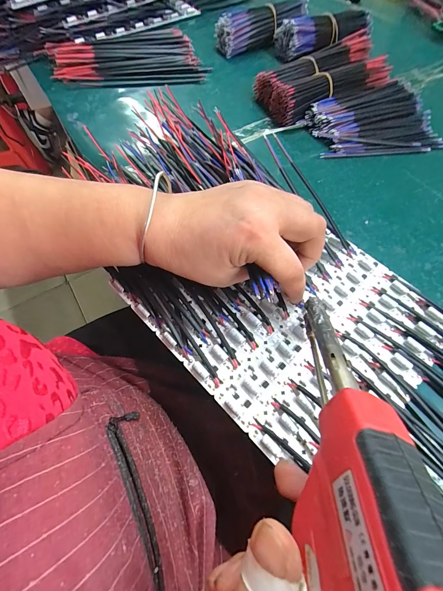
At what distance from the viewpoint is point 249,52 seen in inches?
17.59

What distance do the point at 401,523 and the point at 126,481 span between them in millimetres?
184

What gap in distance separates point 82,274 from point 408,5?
1166mm

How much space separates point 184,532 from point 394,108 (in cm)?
52.6

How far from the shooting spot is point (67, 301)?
1.058 m

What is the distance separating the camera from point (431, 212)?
0.304 meters

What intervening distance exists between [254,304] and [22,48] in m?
0.541

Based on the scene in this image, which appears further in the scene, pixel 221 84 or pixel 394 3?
pixel 394 3

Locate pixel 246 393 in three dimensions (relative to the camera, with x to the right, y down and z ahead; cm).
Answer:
(1.9, 7.4, 20.8)

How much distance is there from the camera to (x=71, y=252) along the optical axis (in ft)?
0.681

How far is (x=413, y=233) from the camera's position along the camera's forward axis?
28.8cm

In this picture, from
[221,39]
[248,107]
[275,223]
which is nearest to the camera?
[275,223]

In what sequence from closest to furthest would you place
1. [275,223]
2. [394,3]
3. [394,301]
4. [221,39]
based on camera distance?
[275,223], [394,301], [221,39], [394,3]

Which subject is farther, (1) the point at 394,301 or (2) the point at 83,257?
(1) the point at 394,301

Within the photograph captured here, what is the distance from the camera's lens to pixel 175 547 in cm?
20.9

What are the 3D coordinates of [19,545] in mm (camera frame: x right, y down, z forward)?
(-82, 102, 112)

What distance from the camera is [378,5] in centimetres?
57.7

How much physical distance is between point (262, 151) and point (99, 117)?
222 mm

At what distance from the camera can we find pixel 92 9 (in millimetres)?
435

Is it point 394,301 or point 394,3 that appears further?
point 394,3

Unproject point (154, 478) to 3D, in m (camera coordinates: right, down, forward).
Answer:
(-0.055, 0.151, 0.227)

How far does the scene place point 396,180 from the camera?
1.075ft

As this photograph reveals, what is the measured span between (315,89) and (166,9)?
1.123 feet
